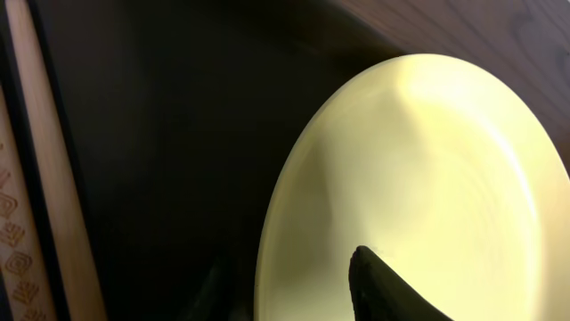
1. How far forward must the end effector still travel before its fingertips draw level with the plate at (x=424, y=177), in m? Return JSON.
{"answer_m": 0.051}
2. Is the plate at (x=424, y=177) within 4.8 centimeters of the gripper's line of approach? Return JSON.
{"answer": false}
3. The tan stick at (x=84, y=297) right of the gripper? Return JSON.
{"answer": false}
